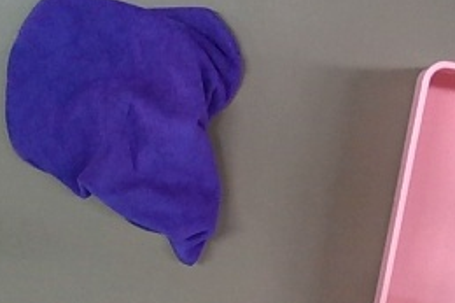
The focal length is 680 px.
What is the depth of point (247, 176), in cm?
56.4
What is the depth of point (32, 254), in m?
0.580
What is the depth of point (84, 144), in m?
0.531
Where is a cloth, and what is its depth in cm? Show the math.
Location: (121, 112)
Edge pixels: (5, 104), (210, 139)
Apparent size = √((210 − 5)² + (139 − 104)²) = 208 px
Real size ≈ 17.3 cm
Depth = focal length × real size / apparent size = 680 × 17.3 / 208 = 56.6 cm
